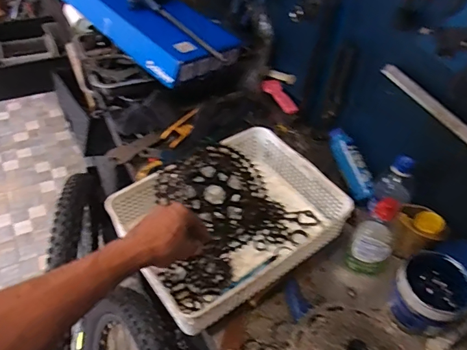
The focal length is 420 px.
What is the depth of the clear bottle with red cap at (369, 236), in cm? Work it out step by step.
Opposite edges: (385, 197), (366, 274)
Real size ≈ 13.3 cm
Apparent size = sqrt((385 - 366)^2 + (274 - 197)^2) = 79 px
Distance = focal length * real size / apparent size = 420 * 13.3 / 79 = 70.7 cm
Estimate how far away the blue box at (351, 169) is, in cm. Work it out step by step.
Opposite edges: (333, 129), (369, 199)
Real size ≈ 15.4 cm
Apparent size = sqrt((369 - 333)^2 + (199 - 129)^2) = 79 px
Distance = focal length * real size / apparent size = 420 * 15.4 / 79 = 81.9 cm
